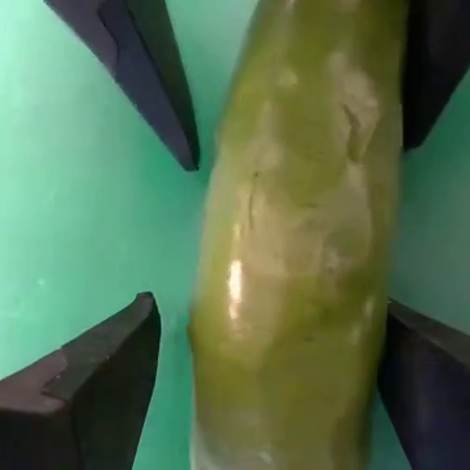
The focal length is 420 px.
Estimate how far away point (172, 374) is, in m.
0.112
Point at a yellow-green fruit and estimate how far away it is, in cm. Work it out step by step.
Pixel: (289, 308)
Endpoints: (205, 225), (389, 243)
Apparent size = sqrt((389 - 205)^2 + (243 - 225)^2) = 185 px
True size: about 3.7 cm
Distance from the camera = focal length * true size / apparent size = 420 * 3.7 / 185 = 8.4 cm
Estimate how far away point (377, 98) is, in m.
0.082
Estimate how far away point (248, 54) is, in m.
0.089
